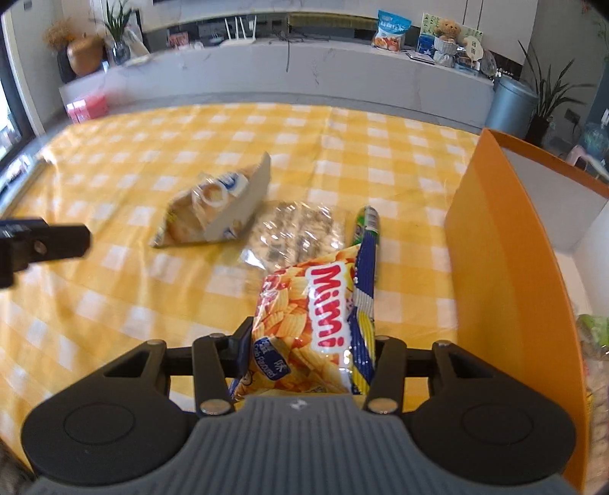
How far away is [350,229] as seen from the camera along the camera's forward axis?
0.257m

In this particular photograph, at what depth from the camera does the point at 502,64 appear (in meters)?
1.132

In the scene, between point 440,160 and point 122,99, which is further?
point 122,99

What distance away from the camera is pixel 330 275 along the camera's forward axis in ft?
0.352

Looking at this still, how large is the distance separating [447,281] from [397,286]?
4.9cm

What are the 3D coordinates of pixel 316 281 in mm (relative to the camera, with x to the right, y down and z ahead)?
(6, 9, 108)

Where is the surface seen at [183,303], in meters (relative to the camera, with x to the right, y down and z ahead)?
(-0.092, 0.036, 0.211)

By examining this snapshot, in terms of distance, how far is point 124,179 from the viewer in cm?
31.4

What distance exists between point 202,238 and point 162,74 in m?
1.796

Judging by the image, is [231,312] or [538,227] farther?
[231,312]

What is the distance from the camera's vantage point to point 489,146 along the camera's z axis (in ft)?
0.585

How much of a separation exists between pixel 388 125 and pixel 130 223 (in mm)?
381

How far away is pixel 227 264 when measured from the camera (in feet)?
0.769

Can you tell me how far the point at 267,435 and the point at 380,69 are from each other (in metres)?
1.625

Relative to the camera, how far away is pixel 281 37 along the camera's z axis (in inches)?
51.21

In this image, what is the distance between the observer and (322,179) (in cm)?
30.4

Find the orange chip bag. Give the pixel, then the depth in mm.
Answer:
(304, 327), 96 mm

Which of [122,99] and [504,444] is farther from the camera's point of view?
[122,99]
